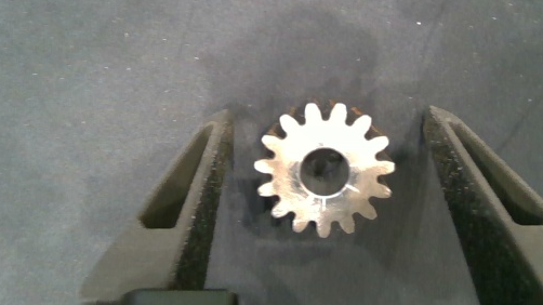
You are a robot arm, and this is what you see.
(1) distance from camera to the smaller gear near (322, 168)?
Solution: 11.4 centimeters.
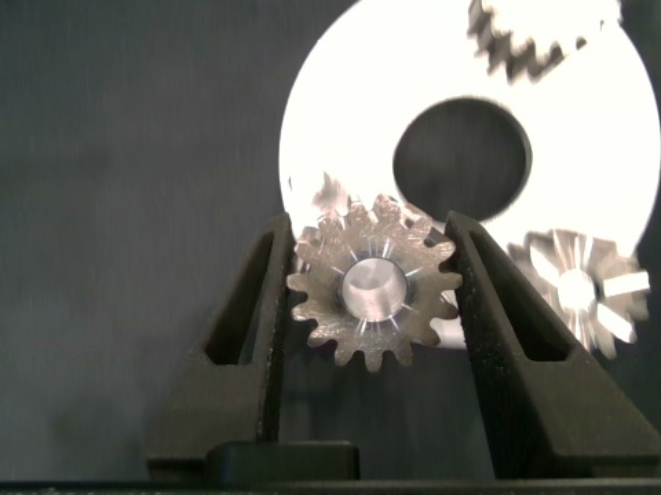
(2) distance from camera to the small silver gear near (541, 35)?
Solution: 13.9 centimeters.
